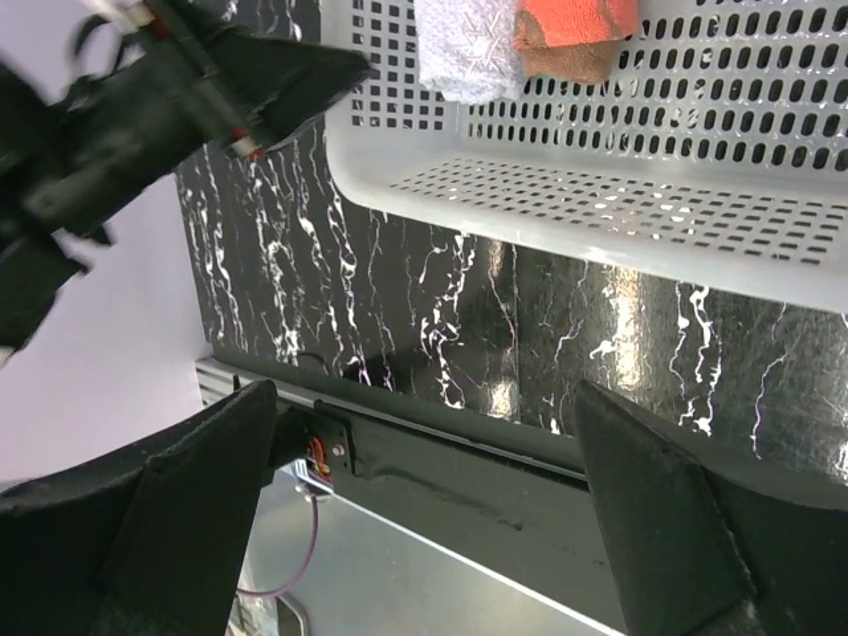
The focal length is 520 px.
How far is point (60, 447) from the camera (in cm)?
74.2
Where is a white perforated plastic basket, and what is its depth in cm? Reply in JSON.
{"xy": [693, 168], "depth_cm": 30.8}
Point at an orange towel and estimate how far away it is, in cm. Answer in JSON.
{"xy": [566, 39], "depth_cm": 27.4}
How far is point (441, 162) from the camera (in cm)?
38.9
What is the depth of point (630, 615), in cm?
11.0
